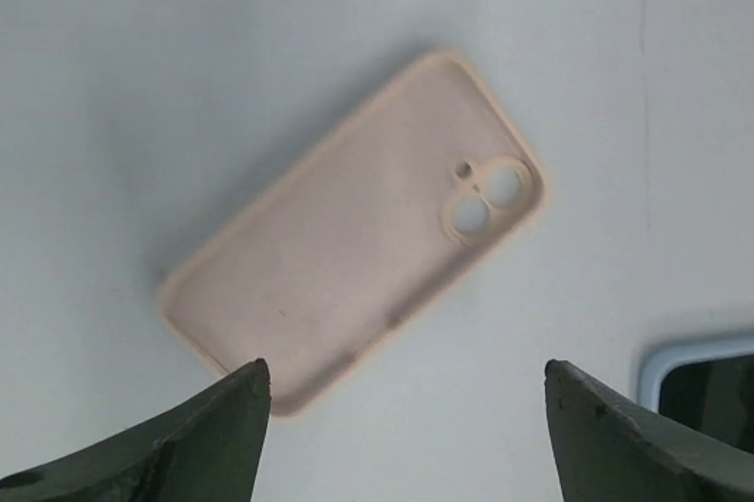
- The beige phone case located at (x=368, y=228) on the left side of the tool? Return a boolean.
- true
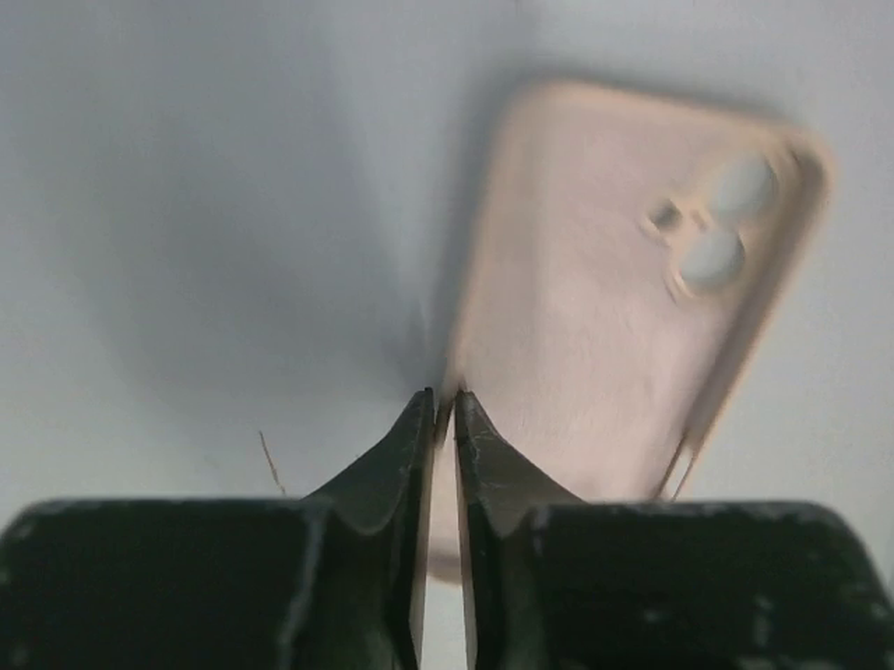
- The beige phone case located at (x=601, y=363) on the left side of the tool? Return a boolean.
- false
